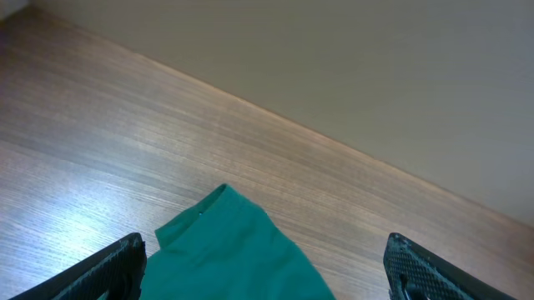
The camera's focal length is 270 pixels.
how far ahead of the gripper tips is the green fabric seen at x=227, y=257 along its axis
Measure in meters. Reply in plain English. Depth-wise, along the approach, the green fabric seen at x=227, y=257 lies in front of the fingers by 0.225 meters.
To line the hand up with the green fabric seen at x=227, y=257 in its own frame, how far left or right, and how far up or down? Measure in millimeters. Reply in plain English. To line the gripper up with the green fabric seen at x=227, y=257 in its own frame, it should move 60 millimeters to the left and 254 millimeters down.
